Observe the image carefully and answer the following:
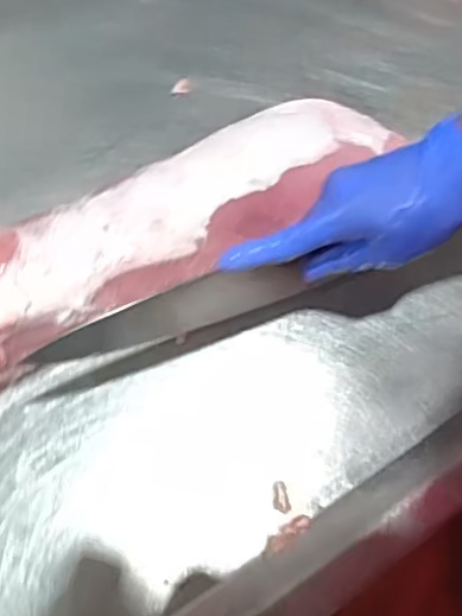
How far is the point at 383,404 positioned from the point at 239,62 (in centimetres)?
36.7

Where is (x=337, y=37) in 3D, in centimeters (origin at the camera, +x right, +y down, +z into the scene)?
(11.2, -28.8, 70.7)

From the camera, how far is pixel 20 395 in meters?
0.501

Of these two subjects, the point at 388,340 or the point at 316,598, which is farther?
the point at 388,340

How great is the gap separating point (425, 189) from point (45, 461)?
1.059 feet

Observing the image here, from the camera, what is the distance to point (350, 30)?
0.713 meters

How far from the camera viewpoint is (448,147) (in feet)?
1.474

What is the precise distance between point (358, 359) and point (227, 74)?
317mm

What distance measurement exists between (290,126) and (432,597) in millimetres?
479

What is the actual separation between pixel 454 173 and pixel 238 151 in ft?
0.583

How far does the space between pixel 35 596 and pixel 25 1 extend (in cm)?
56.7

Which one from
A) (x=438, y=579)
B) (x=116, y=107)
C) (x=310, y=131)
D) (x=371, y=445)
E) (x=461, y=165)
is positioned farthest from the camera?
(x=438, y=579)

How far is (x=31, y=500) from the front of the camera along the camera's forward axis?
47.2 cm

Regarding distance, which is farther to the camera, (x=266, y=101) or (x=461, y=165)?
(x=266, y=101)

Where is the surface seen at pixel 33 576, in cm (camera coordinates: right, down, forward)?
(-13.2, 17.7, 45.0)

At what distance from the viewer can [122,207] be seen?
50.7cm

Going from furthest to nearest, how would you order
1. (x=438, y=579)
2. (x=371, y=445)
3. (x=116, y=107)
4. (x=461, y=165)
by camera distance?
1. (x=438, y=579)
2. (x=116, y=107)
3. (x=371, y=445)
4. (x=461, y=165)

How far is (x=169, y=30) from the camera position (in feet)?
2.214

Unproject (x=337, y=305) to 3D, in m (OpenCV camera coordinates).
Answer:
(0.085, -0.004, 0.564)

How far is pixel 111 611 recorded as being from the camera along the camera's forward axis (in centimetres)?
44.5

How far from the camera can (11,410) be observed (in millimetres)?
496

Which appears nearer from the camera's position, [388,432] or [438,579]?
[388,432]

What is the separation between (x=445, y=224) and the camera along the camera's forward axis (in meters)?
0.450
